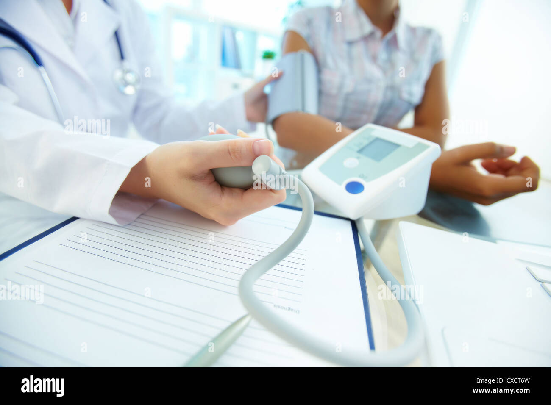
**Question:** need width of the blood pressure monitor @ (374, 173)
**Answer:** approx. 104 mm

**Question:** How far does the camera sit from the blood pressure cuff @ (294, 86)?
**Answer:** approx. 508 mm

